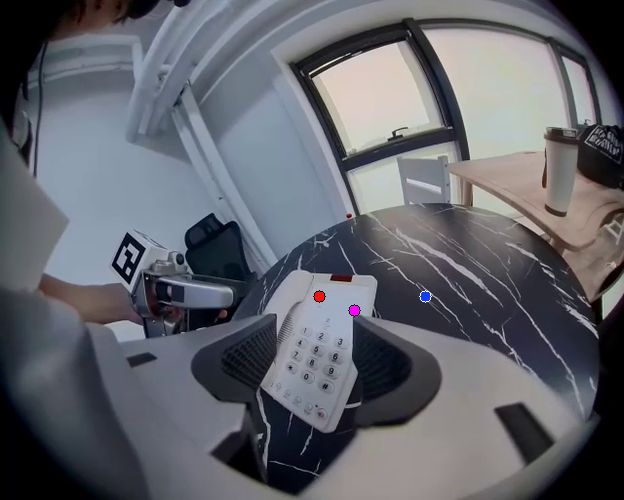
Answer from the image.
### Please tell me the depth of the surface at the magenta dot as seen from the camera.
178 millimetres.

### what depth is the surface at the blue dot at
197 millimetres.

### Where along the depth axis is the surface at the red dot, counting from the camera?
223 millimetres.

